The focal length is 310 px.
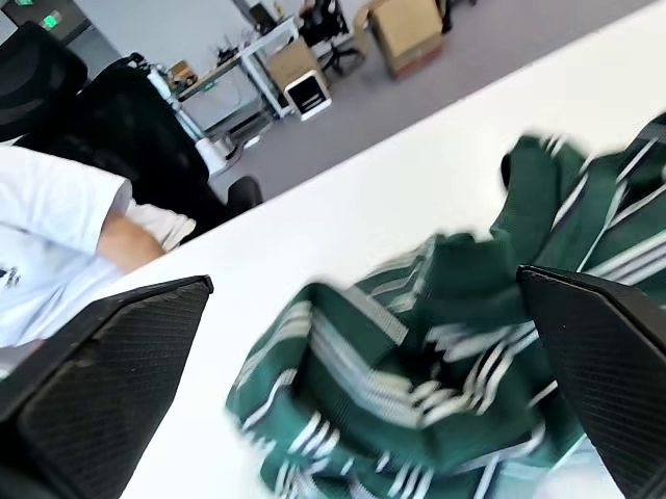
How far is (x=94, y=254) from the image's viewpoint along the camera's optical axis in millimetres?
590

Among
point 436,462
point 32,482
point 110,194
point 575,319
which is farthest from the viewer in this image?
point 110,194

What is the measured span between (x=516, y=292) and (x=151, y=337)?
0.106 meters

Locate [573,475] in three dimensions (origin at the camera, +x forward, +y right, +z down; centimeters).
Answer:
(11.8, 8.7, 7.9)

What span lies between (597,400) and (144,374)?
9.8 centimetres

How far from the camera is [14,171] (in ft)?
1.715

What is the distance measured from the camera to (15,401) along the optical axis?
43 millimetres

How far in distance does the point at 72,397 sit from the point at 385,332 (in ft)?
0.341

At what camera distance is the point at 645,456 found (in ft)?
0.183

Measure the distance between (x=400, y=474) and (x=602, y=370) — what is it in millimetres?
85

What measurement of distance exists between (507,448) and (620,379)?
0.189 ft

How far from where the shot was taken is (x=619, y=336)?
6.1cm

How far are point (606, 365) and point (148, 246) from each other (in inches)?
27.41

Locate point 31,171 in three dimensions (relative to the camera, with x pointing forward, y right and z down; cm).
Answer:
(53.4, -53.6, -16.4)

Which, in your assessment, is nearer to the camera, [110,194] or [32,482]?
[32,482]

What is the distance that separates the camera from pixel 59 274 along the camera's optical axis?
59.6 cm

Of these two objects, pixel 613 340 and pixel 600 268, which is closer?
pixel 613 340

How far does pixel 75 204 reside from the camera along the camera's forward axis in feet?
1.808

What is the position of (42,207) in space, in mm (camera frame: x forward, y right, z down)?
(536, -517, -102)

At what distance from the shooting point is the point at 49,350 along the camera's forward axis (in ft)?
0.172

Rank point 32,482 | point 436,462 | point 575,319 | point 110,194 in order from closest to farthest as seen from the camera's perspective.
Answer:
1. point 32,482
2. point 575,319
3. point 436,462
4. point 110,194

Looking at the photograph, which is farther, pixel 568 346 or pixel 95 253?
pixel 95 253

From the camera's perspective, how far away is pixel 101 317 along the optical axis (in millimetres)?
60
